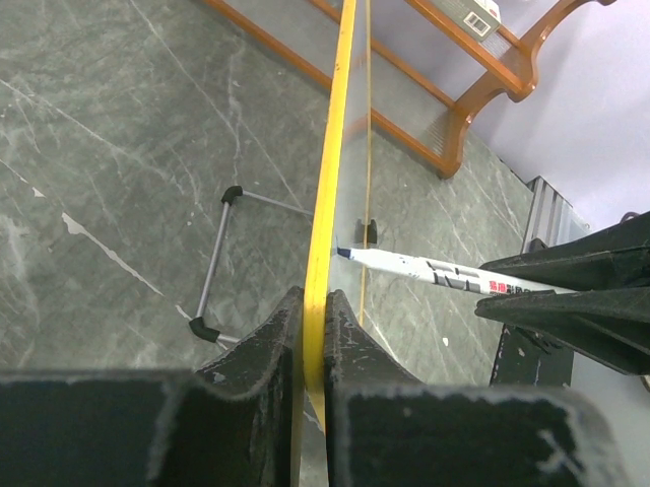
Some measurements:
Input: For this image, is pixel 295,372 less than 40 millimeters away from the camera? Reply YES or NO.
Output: NO.
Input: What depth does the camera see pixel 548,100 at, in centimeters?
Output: 74 centimeters.
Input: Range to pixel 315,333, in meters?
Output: 0.11 meters.
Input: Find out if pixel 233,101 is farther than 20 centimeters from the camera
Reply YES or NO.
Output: YES.
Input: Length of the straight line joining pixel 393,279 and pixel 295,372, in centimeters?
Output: 43 centimeters.
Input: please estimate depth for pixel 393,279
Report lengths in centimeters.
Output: 50 centimeters.
